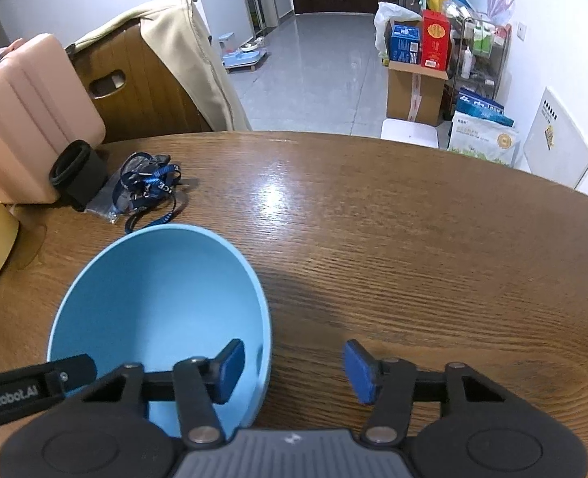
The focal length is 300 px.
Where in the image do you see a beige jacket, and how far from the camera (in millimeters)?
(180, 63), 402 millimeters

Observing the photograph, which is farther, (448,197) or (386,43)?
(386,43)

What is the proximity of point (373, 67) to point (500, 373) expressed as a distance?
2448mm

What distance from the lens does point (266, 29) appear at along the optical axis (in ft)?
9.913

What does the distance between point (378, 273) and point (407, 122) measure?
5.182 feet

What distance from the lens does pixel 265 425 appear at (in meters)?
0.163

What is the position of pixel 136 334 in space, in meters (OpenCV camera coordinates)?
(-0.116, 0.067, 0.191)

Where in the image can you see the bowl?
(160, 299)

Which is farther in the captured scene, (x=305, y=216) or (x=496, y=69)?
(x=496, y=69)

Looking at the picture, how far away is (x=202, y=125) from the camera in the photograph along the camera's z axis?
0.499 m

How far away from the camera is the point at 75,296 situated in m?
0.159

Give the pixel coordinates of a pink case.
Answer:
(30, 116)

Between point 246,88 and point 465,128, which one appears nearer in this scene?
point 465,128

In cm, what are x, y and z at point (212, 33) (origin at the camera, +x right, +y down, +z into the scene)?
(-66.6, -174.0, 202.2)

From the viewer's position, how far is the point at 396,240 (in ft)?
0.752

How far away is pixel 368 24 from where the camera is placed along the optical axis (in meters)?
2.886

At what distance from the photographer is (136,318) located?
0.192 m

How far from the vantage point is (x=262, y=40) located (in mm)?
2611

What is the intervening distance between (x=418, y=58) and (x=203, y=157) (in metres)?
1.430

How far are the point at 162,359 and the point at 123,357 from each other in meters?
0.030
